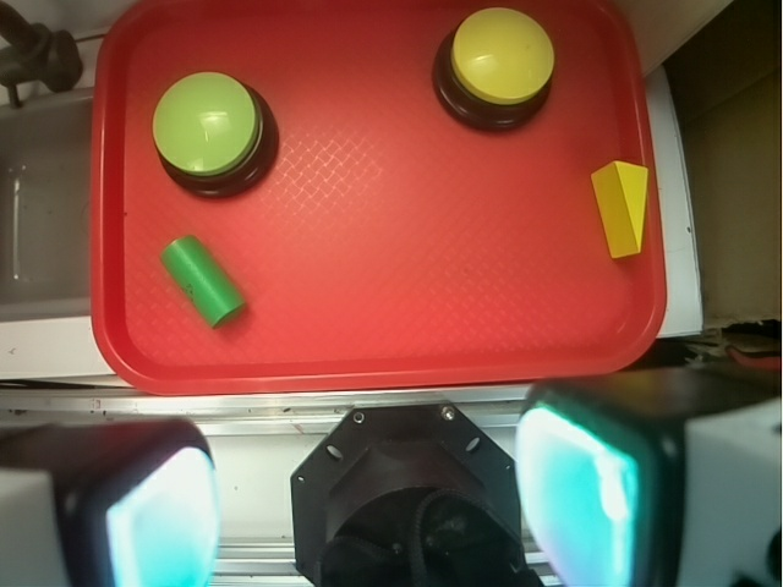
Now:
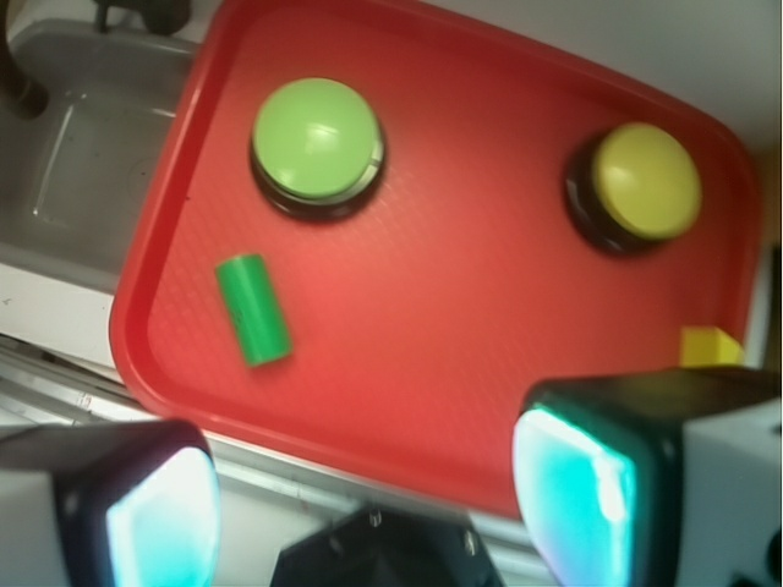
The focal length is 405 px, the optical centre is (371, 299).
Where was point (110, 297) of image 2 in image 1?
[90, 316]
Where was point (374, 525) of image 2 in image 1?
[359, 422]
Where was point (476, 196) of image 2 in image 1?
[362, 124]
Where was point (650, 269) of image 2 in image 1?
[540, 132]
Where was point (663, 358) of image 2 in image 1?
[582, 211]
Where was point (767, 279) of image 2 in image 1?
[669, 100]
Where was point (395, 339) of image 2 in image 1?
[332, 268]
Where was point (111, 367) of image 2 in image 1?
[111, 373]
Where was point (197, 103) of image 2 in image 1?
[105, 133]
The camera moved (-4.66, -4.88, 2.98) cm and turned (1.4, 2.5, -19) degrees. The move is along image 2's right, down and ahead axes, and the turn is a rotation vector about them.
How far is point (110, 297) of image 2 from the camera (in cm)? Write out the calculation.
Same point in image 1: (90, 316)
Lens distortion: too large to triangulate
Depth by eye: about 25.1 cm
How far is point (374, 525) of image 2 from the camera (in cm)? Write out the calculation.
Same point in image 1: (359, 422)
Lens distortion: small
Without the rotation = (359, 422) rotated by (-1.4, -2.5, 19) degrees = (300, 420)
Parallax in y = 420 - 525 = -105 px
Pixels from centre = 420 - 299 = 121 px
Depth = (focal length * move down - pixels from centre * move ahead) / parallax = (405 * (-4.88) - 121 * 2.98) / (-105) = (-1976.4 - 360.58) / (-105) = -2336.98 / (-105) = 22.3 cm
